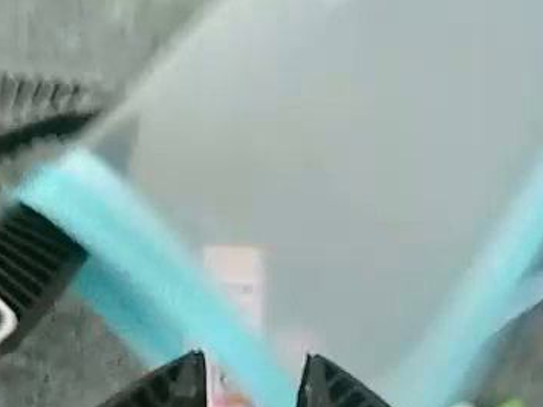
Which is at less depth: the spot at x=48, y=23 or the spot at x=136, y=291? spot at x=136, y=291
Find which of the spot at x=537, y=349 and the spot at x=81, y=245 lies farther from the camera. spot at x=537, y=349
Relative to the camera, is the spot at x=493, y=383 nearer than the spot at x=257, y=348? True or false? False
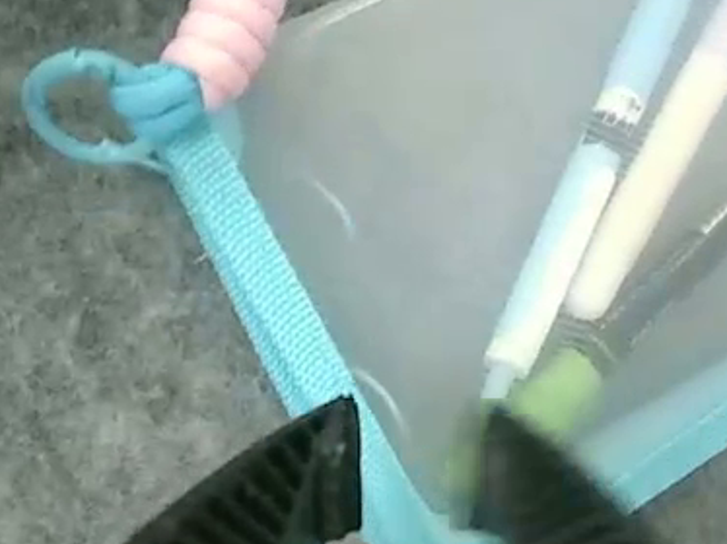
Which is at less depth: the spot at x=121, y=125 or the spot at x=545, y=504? spot at x=545, y=504
